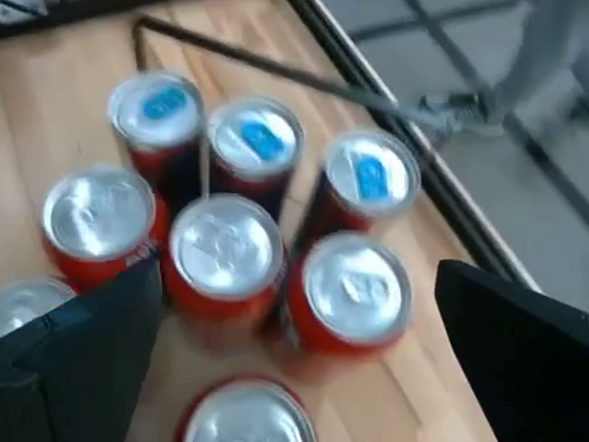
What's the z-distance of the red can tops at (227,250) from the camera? 22.2 centimetres
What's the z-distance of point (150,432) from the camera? 28.8 centimetres
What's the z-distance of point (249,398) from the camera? 19.3 centimetres
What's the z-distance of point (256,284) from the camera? 21.7 centimetres
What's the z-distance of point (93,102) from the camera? 45.0 centimetres
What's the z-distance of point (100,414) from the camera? 7.3 centimetres
